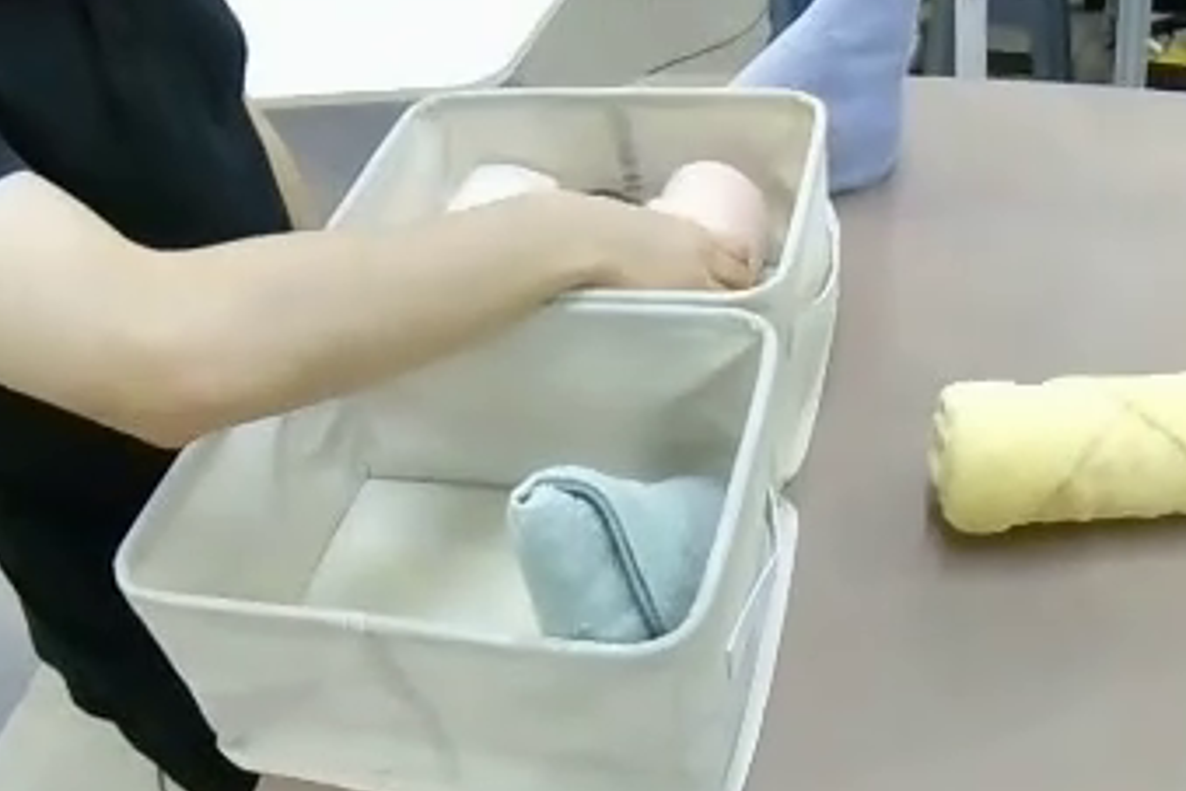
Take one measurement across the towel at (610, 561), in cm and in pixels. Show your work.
Actual size ≈ 6.6 cm
Edges: (604, 643), (618, 479)
Size in pixels = √((618 - 604)² + (643 - 479)²) = 165 px
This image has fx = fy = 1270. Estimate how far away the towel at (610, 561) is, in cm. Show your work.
Depth = focal length · actual size / size in pixels = 1270 · 6.6 / 165 = 50.8 cm
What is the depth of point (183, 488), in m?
0.592
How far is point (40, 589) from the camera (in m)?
0.712
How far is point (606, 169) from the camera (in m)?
0.841
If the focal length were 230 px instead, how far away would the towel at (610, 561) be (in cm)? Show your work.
Depth = focal length · actual size / size in pixels = 230 · 6.6 / 165 = 9.2 cm
